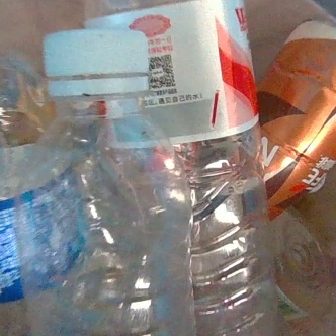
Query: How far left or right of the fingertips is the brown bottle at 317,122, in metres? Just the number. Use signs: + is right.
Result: 0.069
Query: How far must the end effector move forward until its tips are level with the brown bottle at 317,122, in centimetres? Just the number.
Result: 10.8
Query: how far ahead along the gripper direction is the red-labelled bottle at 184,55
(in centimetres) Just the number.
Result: 6.2
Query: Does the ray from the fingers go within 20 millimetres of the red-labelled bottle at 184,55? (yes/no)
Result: No.
